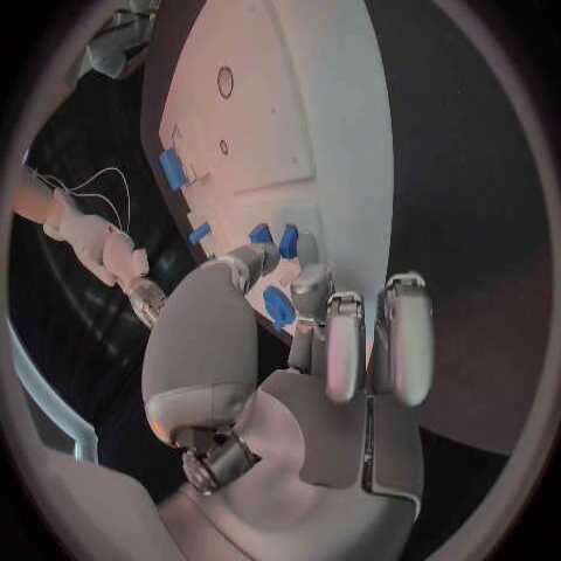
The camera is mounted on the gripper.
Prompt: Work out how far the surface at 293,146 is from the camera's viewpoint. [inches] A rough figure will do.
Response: I'd say 4 in.

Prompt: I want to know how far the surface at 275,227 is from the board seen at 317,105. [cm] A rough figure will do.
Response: Approximately 9 cm.

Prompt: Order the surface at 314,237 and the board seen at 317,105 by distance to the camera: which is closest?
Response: The board seen at 317,105 is closer to the camera.

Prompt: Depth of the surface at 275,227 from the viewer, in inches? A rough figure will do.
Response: Approximately 6 in.

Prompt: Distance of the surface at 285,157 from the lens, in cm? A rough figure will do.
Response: It's roughly 10 cm from the lens.

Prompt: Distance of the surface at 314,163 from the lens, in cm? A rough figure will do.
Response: It's roughly 10 cm from the lens.

